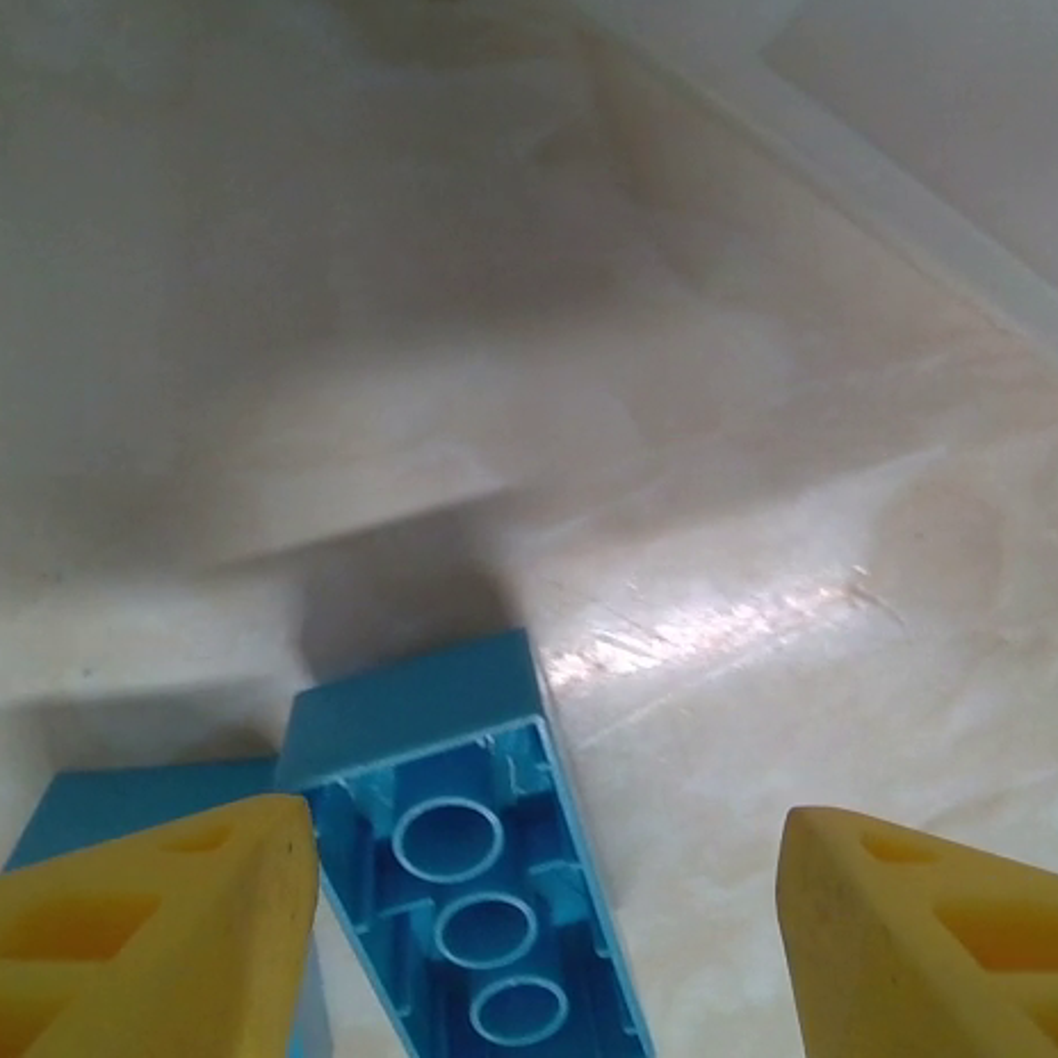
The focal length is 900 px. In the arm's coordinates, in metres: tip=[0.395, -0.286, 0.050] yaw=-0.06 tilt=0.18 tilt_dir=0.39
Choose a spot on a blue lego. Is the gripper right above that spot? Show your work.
Blue lego: at (459, 876)
Spot straight below the gripper: (534, 774)
Offset right in the picture ~ -0.009 m
Offset up in the picture ~ -0.014 m
Picture right, in the arm's axes = (cos(yaw), sin(yaw)) = (cos(-0.06), sin(-0.06)) = (0.998, -0.060)
Picture up, in the arm's axes = (-sin(yaw), cos(yaw)) = (0.060, 0.998)
Move = offset right * picture right + offset up * picture up = -0.009 * (0.998, -0.060) + (-0.014) * (0.060, 0.998) = (-0.010, -0.013) m
New position = tip + move = (0.395, -0.286) + (-0.010, -0.013) = (0.385, -0.299) m
Length of the move = sqrt((-0.010)**2 + (-0.013)**2) = 0.016 m
Lined up (within 0.02 m)? 0.016 < 0.02, so yes
